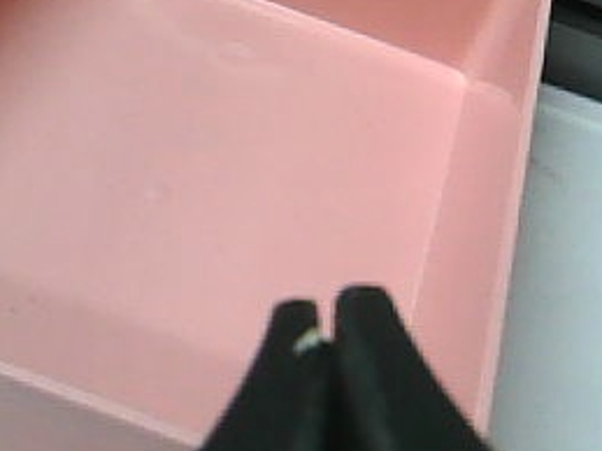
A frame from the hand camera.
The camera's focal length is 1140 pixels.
Q: distance between pixel (194, 226) and pixel (266, 94), in cm?
Answer: The distance is about 8.9 centimeters.
Estimate depth: pixel (377, 63). Report lengths in cm.
Answer: Maybe 54.5 centimeters.
So how far away from us is pixel (1, 196) in this picture, in cm?
Answer: I'd say 43.3 centimeters.
From this vantage point, how far off is pixel (24, 242), in cm?
Answer: That's 42.2 centimeters.
Give me the difference in range between pixel (266, 94) and pixel (19, 398), the first being farther. Report lengths in cm.
Answer: Looks like 22.9 centimeters.
Estimate the true distance between pixel (377, 63) and pixel (1, 196). Report lengths in cm.
Answer: Approximately 19.7 centimeters.
